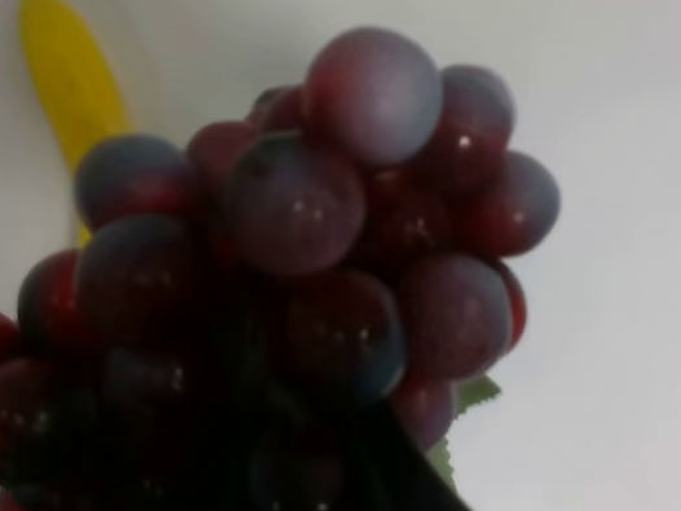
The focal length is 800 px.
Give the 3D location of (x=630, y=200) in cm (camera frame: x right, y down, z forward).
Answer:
(14.0, -2.6, 38.9)

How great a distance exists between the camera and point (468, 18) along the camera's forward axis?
38.3 centimetres

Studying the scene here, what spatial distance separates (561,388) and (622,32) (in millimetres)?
174

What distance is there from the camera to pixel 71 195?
36.0 cm

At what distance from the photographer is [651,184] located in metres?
0.391

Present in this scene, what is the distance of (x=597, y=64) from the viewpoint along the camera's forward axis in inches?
15.33

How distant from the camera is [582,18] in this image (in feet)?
1.276

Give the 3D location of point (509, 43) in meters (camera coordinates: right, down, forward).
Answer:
(0.080, -0.101, 0.385)

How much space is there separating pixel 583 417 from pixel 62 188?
264 millimetres

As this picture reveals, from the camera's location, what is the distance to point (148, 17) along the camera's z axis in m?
0.366

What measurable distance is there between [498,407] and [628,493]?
0.248 feet

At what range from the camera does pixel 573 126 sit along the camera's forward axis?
387mm

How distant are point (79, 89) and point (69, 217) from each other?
0.058m

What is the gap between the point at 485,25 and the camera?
1.259 feet

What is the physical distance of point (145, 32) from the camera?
366 mm

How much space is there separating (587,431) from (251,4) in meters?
0.255

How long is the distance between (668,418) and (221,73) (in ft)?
0.878

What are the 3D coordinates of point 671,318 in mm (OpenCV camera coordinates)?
(160, 30, 390)
